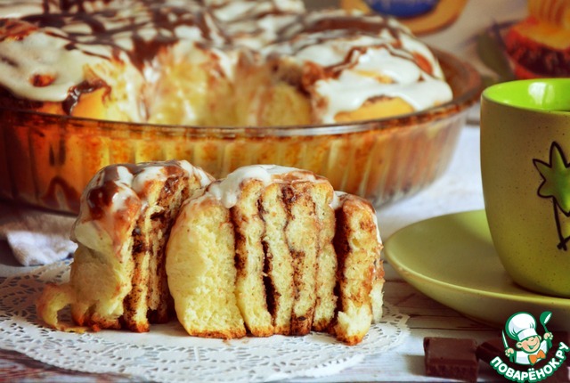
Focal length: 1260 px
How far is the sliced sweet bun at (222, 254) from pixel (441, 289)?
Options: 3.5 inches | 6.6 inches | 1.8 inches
3.5 inches
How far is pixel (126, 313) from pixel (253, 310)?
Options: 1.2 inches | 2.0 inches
2.0 inches
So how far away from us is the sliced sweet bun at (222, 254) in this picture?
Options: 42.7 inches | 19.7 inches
19.7 inches
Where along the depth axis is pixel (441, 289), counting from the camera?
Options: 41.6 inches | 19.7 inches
19.7 inches
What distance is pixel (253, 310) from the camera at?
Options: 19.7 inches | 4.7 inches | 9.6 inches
19.7 inches
